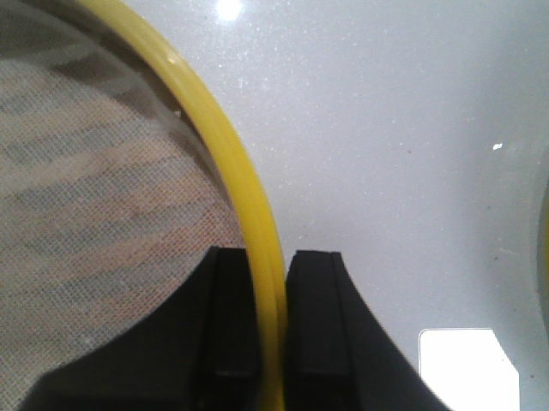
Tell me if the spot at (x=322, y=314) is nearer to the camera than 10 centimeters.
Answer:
Yes.
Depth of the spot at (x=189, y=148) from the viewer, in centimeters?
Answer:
~13.4 centimeters.
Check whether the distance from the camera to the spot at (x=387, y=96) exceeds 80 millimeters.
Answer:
Yes.
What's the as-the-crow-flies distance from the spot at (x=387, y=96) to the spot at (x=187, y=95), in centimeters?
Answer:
~9.2 centimeters.
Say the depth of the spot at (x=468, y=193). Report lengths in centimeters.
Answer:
~16.1 centimeters.
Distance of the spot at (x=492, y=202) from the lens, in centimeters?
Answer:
~16.1 centimeters.
